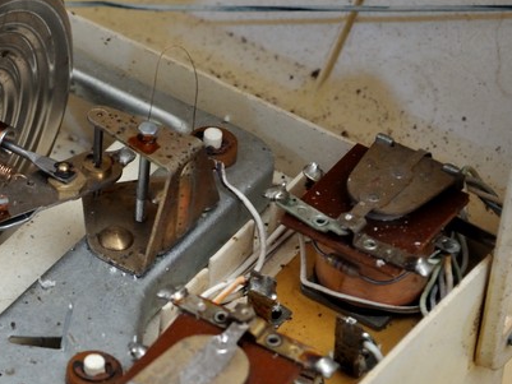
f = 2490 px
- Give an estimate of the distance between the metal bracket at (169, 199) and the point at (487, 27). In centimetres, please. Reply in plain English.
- Measured point to point, the metal bracket at (169, 199) and the point at (487, 27) are 9.7 centimeters apart.
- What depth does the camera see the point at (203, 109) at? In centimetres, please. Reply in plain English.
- The depth of the point at (203, 109) is 57.4 centimeters.
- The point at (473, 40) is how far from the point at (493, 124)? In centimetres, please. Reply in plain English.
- From the point at (493, 124) to the point at (473, 40) it is 2.0 centimeters.
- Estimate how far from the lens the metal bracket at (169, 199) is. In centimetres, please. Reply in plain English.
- Seen from the camera, the metal bracket at (169, 199) lies at a depth of 51.7 centimeters.
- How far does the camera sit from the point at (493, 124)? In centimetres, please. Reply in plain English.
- The point at (493, 124) lies at roughly 56.6 centimeters from the camera.
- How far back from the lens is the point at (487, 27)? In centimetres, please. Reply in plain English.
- The range from the camera to the point at (487, 27) is 56.2 centimeters.
